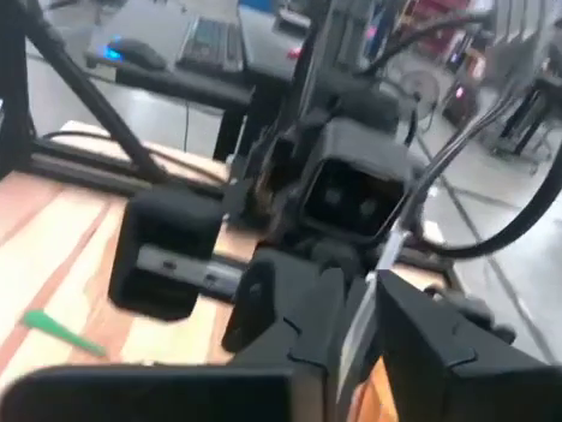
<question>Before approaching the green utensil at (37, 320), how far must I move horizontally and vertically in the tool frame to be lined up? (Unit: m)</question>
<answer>left by 0.317 m, down by 0.193 m</answer>
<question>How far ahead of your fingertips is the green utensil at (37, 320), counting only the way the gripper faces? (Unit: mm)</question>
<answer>approx. 253 mm</answer>
